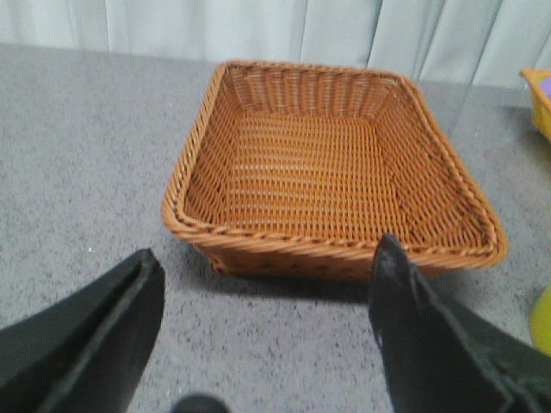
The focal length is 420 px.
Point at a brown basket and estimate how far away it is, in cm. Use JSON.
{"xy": [306, 161], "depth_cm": 45.8}
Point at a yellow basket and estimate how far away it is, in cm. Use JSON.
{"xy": [535, 75], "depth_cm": 57.7}
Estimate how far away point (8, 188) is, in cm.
39.2
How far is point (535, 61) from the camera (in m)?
0.719
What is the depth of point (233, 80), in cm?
52.7
